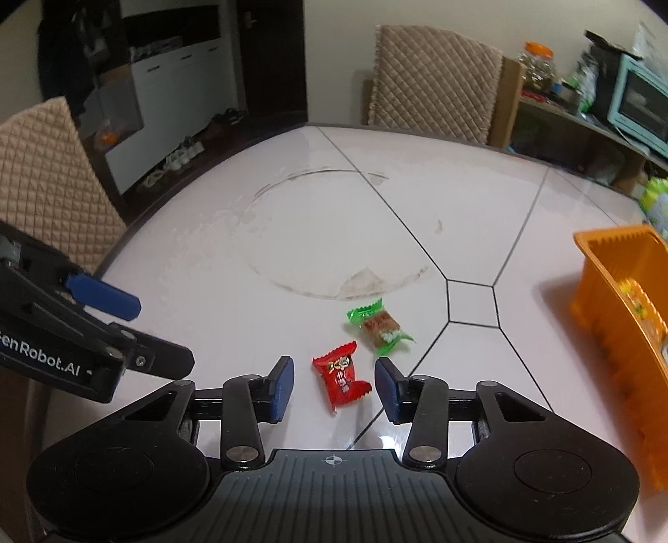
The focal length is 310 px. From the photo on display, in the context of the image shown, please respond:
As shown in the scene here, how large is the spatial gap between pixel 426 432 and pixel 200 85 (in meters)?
2.87

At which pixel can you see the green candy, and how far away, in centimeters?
[379, 328], 21.0 centimeters

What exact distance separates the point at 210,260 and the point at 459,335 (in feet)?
0.75

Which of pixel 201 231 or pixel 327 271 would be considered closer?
pixel 327 271

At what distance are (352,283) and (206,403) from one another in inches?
7.42

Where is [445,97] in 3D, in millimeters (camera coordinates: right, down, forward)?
(382, -652, 872)

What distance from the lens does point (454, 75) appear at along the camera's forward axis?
80.8cm

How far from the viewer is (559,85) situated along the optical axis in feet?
2.19

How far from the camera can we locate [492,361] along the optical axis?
8.19 inches

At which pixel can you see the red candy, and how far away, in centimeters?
[341,379], 18.4 centimeters

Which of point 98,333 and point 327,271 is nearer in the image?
point 98,333

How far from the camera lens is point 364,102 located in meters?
1.18

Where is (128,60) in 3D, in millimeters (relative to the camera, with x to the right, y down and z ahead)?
(-1386, -1543, 1328)

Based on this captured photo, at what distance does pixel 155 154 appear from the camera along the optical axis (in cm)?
183.9

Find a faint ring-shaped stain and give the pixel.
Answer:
[334, 234]

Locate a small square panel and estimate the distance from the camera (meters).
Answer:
(472, 303), 0.245 meters

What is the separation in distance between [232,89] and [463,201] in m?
3.01

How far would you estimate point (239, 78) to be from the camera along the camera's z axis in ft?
7.93

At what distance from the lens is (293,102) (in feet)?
8.08

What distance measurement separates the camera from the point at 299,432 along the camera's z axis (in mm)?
180

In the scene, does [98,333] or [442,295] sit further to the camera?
[442,295]
